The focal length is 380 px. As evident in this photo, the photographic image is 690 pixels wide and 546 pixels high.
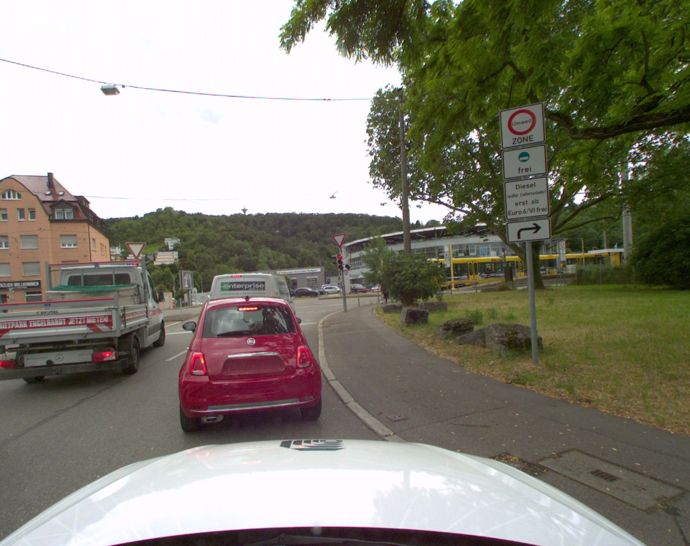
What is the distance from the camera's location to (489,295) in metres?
22.9

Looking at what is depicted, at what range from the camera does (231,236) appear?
34.5 metres

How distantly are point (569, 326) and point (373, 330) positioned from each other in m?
4.76

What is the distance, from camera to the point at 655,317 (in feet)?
33.1

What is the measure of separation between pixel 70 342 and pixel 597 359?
924 centimetres

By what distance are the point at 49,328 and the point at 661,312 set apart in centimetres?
1380

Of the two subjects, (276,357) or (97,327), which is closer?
(276,357)

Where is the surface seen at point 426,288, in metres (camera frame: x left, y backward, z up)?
(-3.58, -17.80, -0.72)

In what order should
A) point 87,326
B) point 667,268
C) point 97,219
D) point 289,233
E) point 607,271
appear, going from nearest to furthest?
1. point 87,326
2. point 667,268
3. point 607,271
4. point 289,233
5. point 97,219

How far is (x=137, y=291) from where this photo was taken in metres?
8.17

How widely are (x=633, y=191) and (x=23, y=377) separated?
2422cm

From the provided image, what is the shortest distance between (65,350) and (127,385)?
138 centimetres

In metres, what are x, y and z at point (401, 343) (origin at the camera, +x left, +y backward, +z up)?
(-1.28, -9.12, -1.66)

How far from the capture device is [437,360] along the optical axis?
7158 mm

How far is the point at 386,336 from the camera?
33.4 feet

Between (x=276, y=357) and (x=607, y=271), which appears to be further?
(x=607, y=271)

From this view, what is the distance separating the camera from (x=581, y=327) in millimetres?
9320

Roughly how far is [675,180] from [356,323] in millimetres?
17870

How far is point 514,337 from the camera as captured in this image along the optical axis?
6798mm

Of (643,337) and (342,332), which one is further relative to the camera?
(342,332)

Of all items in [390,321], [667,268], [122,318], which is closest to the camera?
[122,318]

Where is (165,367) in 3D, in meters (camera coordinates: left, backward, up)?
(3.85, -7.68, -1.98)

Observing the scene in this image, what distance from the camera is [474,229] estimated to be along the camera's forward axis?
650 cm
